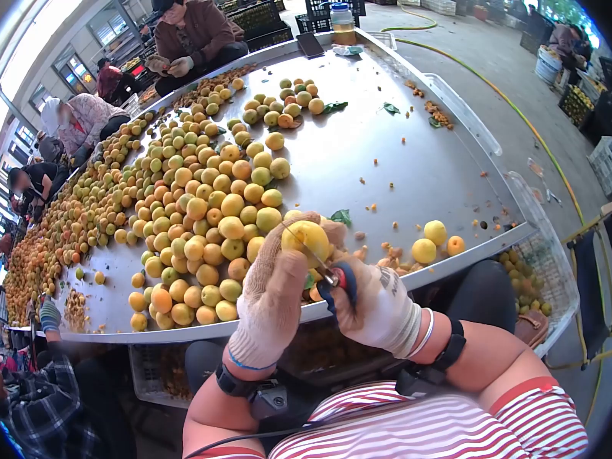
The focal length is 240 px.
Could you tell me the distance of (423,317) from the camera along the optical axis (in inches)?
9.06

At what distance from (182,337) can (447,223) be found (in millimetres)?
542

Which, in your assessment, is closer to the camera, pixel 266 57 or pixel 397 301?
pixel 397 301

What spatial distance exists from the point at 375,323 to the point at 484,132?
0.805 metres

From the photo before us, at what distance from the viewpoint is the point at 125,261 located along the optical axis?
0.538 meters

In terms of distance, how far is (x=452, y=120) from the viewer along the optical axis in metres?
0.456

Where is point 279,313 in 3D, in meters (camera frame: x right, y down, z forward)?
(-0.022, 0.070, 0.186)

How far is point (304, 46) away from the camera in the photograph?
28.16 inches

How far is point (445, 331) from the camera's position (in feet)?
0.704

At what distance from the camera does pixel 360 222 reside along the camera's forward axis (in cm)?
43.9

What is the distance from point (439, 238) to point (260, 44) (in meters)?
1.675

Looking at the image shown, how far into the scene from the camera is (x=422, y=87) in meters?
0.519

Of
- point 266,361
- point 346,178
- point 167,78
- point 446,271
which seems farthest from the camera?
point 167,78

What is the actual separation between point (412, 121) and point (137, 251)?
2.745 feet

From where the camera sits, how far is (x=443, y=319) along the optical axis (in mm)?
224

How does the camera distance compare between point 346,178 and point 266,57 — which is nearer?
point 346,178

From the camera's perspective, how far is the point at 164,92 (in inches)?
33.19

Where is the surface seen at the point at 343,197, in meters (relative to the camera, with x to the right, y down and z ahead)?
(0.076, -0.065, 0.471)

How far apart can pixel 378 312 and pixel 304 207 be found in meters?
0.311

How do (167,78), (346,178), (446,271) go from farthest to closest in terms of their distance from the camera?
(167,78) > (346,178) > (446,271)

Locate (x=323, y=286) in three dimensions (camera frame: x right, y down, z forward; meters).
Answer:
(0.016, 0.053, 0.212)

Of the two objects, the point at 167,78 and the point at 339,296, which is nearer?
the point at 339,296

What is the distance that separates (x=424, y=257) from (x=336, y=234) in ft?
0.697
